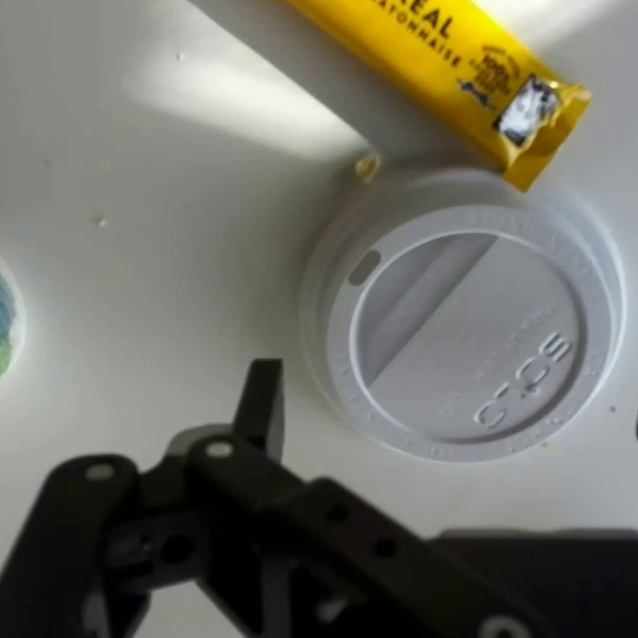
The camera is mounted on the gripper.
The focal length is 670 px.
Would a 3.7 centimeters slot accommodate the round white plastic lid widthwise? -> Nope
